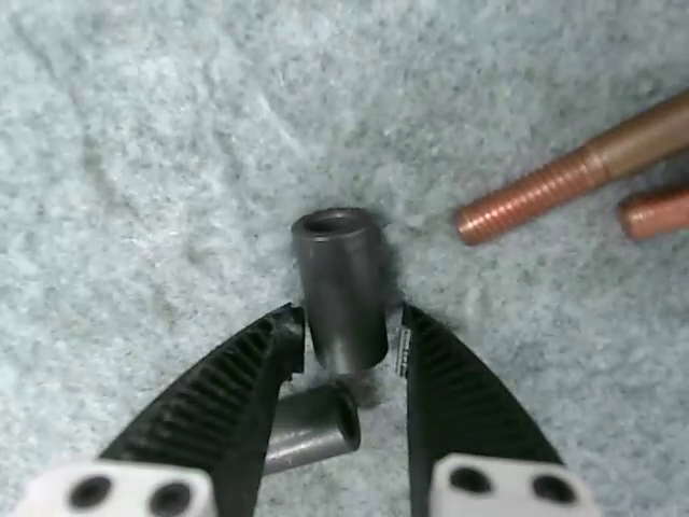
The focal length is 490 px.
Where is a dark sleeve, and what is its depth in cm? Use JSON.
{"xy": [339, 284], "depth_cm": 10.8}
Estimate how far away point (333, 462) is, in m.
0.15
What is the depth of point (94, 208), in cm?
12.7
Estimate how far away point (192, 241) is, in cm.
12.7
